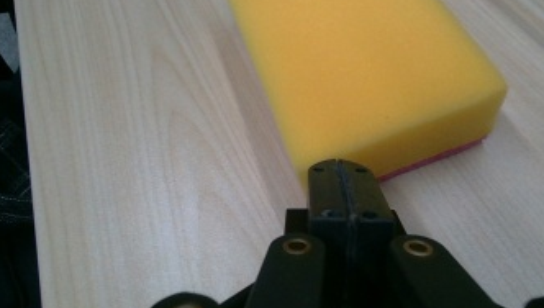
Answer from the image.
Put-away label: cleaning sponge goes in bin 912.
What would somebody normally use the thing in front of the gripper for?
Wiping and scrubbing things clean.
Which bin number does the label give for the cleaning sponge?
The label says the cleaning sponge goes in bin 912.
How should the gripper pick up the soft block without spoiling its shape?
Close the jaws gently on its sides, because it squashes easily.
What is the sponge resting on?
The sponge is lying on a light wooden table.
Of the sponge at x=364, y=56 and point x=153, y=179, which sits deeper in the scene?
point x=153, y=179
